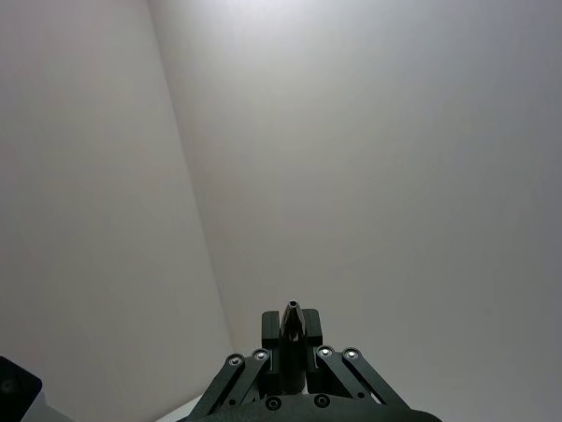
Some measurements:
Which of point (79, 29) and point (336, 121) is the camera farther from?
point (79, 29)

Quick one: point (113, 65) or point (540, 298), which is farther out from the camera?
point (113, 65)

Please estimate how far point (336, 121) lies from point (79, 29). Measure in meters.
0.547 m

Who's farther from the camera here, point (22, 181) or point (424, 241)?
point (22, 181)

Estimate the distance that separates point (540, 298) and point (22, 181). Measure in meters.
0.782 m

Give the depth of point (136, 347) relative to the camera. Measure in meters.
0.743 m

